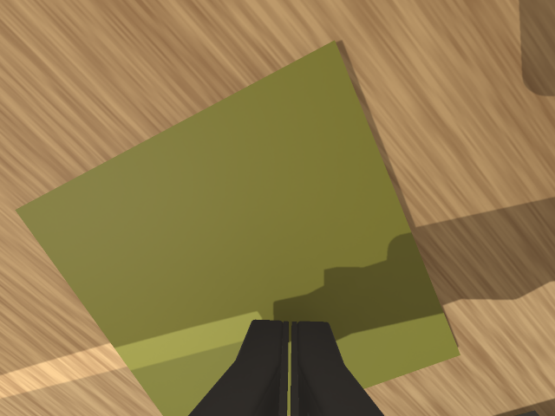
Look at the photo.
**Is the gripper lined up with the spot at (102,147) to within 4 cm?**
no

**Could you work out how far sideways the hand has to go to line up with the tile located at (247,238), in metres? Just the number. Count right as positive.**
-0.014

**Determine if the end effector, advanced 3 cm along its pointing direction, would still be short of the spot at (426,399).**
no

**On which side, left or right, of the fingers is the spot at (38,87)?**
left

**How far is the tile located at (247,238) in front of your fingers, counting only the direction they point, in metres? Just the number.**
0.008

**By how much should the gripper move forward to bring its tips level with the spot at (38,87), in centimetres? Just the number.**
0.9

